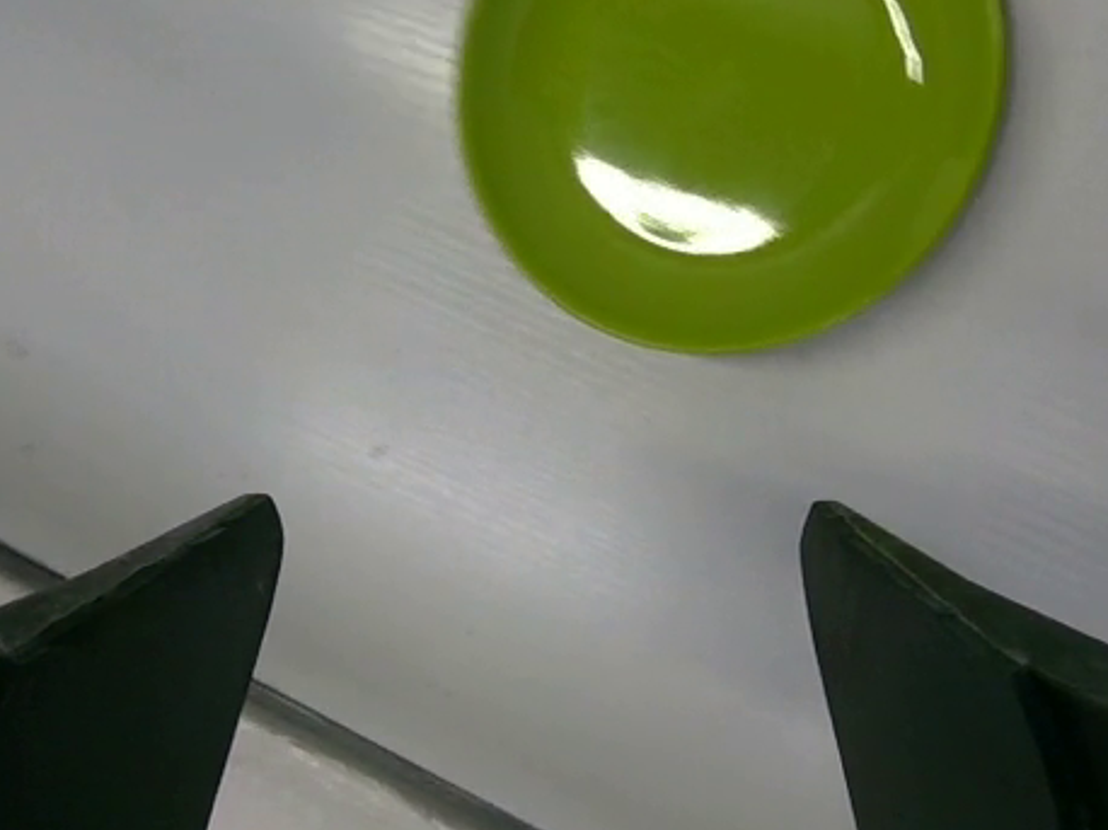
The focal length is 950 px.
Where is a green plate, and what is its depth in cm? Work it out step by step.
Location: (731, 61)
Edges: (460, 88), (1005, 88)
Apparent span = 1005 − 460 = 545 px
Real span ≈ 15.5 cm
Distance from the camera = focal length × real span ÷ apparent span = 950 × 15.5 ÷ 545 = 27.0 cm
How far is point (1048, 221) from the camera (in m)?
0.267
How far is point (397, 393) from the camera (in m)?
0.334
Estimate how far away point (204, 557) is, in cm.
12.3
